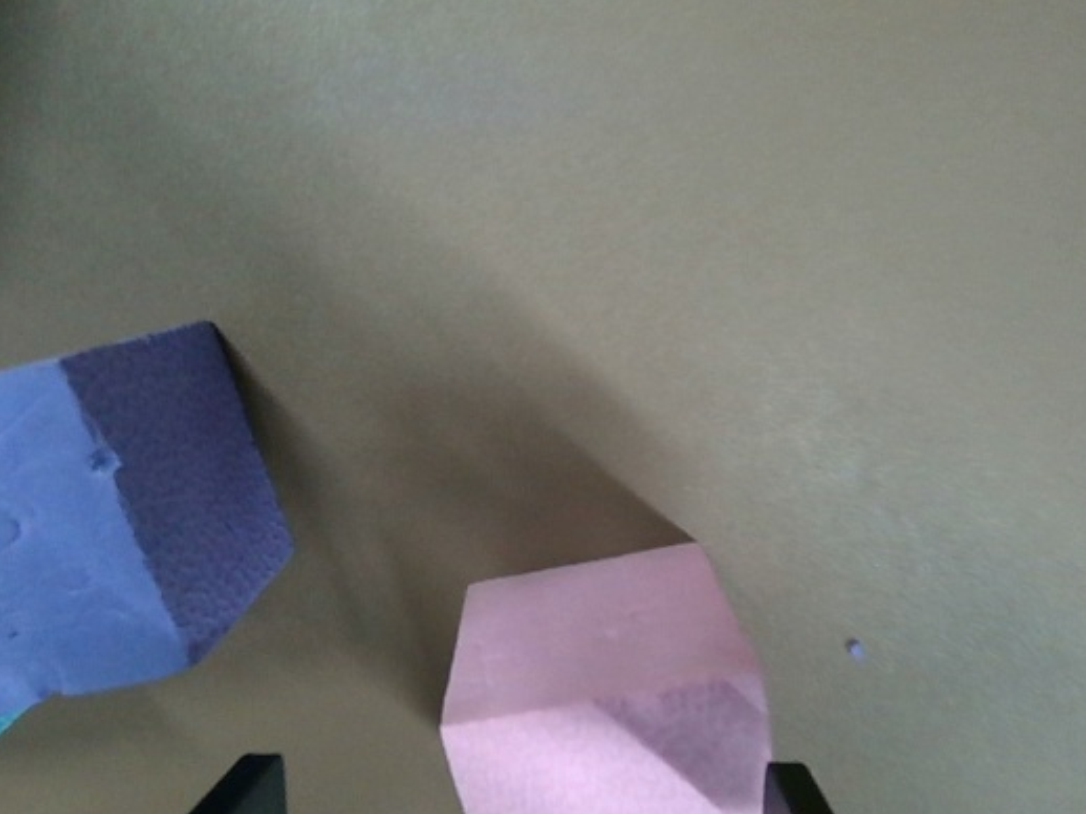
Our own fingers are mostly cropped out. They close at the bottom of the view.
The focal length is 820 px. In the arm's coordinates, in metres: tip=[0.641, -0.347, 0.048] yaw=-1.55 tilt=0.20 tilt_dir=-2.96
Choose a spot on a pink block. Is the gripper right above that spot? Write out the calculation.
Pink block: at (604, 729)
Where the gripper would land: (525, 803)
Error right in the picture ≈ 0.016 m
Error up in the picture ≈ 0.025 m
Picture right, in the arm's axes = (cos(yaw), sin(yaw)) = (cos(-1.55), sin(-1.55)) = (0.021, -1.000)
Picture up, in the arm's axes = (-sin(yaw), cos(yaw)) = (1.000, 0.021)
Move = error right × picture right + error up × picture up = 0.016 × (0.021, -1.000) + 0.025 × (1.000, 0.021) = (0.025, -0.015) m
New position = tip + move = (0.641, -0.347) + (0.025, -0.015) = (0.666, -0.362) m
Length of the move = √(0.025² + (-0.015)²) = 0.029 m
Lined up (within 0.02 m)? 0.029 ≥ 0.02, so no
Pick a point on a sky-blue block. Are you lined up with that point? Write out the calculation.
Sky-blue block: at (93, 527)
Where the gripper would land: (525, 803)
Error right in the picture ≈ -0.072 m
Error up in the picture ≈ 0.064 m
Picture right, in the arm's axes = (cos(yaw), sin(yaw)) = (cos(-1.55), sin(-1.55)) = (0.021, -1.000)
Picture up, in the arm's axes = (-sin(yaw), cos(yaw)) = (1.000, 0.021)
Move = error right × picture right + error up × picture up = -0.072 × (0.021, -1.000) + 0.064 × (1.000, 0.021) = (0.062, 0.073) m
New position = tip + move = (0.641, -0.347) + (0.062, 0.073) = (0.703, -0.274) m
Length of the move = √(0.062² + 0.073²) = 0.096 m
Lined up (within 0.02 m)? 0.096 ≥ 0.02, so no
